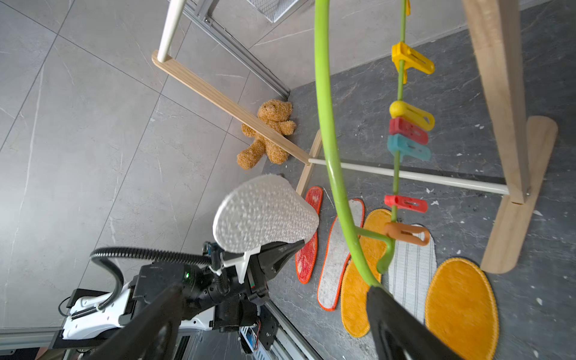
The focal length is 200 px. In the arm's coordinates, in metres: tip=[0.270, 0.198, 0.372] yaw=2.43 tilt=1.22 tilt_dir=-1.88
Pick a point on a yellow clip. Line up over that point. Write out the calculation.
Yellow clip: at (400, 109)
Where the gripper would land: (450, 315)
Offset right in the picture ≈ 0.067 m (measured parallel to the ground, though from here the point appears left of the landing spot)
Offset up in the picture ≈ 0.147 m
Picture right, in the arm's axes = (cos(yaw), sin(yaw)) = (cos(2.43), sin(2.43)) = (-0.757, 0.653)
Picture up, in the arm's axes = (-sin(yaw), cos(yaw)) = (-0.653, -0.757)
Move = offset right · picture right + offset up · picture up = 0.067 · (-0.757, 0.653) + 0.147 · (-0.653, -0.757) = (-0.147, -0.068) m
Goal = tip + move = (0.270, 0.198) + (-0.147, -0.068) = (0.123, 0.130) m
Distance to move = √((-0.147)² + (-0.068)²) = 0.162 m
Lined up before the move (within 0.02 m)? 0.162 ≥ 0.02, so no
